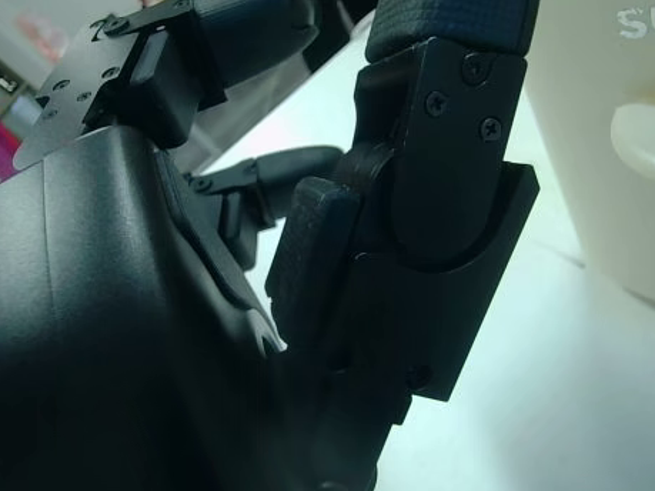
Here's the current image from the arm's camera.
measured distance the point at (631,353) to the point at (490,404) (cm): 5.5
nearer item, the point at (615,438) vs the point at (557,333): point at (615,438)
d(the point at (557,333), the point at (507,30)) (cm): 15.4
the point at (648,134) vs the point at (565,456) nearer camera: point at (648,134)
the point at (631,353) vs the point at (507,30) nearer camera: point at (507,30)
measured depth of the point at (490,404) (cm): 18.4
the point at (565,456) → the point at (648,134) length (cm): 12.2
